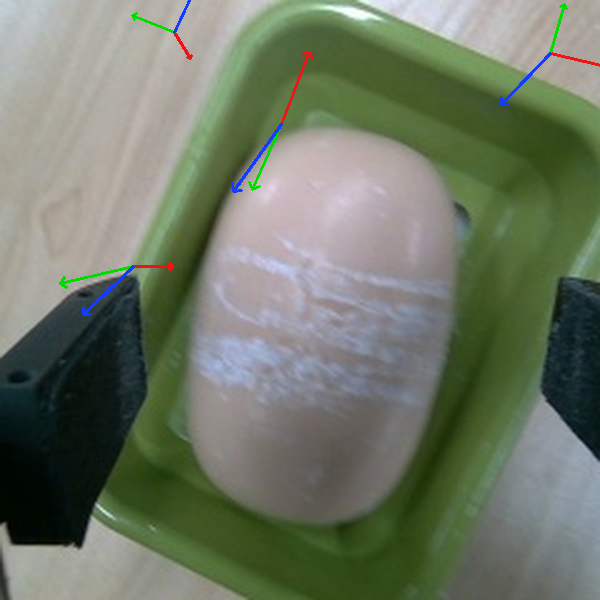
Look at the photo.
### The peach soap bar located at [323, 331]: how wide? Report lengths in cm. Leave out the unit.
5.7

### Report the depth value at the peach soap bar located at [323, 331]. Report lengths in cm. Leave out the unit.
11.3

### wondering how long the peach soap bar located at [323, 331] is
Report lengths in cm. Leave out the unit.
8.7

